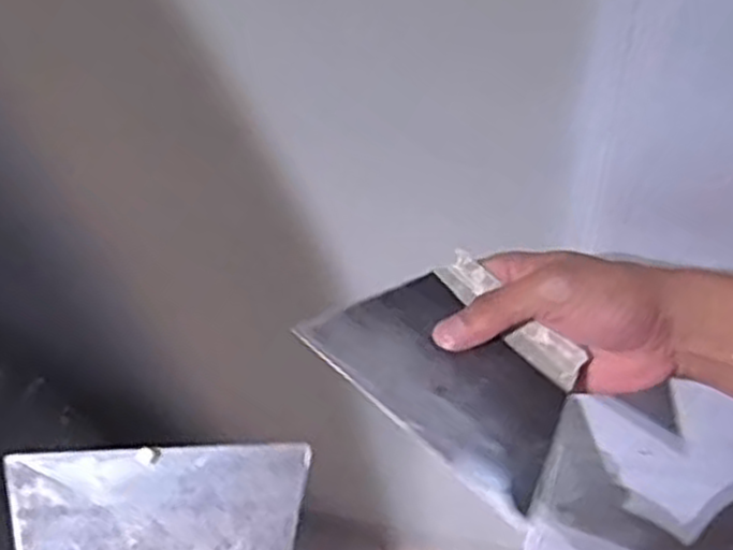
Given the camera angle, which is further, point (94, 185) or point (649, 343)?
point (94, 185)

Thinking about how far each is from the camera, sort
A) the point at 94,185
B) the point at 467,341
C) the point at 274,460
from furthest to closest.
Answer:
the point at 94,185 > the point at 467,341 > the point at 274,460

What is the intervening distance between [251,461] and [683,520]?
2.360ft

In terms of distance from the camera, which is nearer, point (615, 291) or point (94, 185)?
point (615, 291)

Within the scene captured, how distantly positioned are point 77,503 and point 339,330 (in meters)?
0.146

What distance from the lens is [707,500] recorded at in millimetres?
825

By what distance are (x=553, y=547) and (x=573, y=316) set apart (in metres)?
0.815

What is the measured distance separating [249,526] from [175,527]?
1.09 inches

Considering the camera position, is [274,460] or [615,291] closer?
[274,460]

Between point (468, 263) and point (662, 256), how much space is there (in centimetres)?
16.4

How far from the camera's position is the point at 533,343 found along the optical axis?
0.431m

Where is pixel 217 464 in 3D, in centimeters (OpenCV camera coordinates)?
(-5.8, 7.5, 32.9)

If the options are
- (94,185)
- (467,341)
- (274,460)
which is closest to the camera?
(274,460)

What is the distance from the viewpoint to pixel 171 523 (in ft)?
1.060

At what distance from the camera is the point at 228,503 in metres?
0.326

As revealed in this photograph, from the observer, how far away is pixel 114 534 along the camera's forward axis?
0.321 metres

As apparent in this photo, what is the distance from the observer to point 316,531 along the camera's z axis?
1.421 meters

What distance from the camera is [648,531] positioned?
3.152 ft

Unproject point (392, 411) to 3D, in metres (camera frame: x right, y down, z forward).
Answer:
(0.013, 0.067, 0.402)

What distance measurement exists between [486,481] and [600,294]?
0.109 m

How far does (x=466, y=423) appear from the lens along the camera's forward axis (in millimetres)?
401

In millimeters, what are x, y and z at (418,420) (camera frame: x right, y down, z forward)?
(25, 71, 400)

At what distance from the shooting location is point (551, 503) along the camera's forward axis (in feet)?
3.253
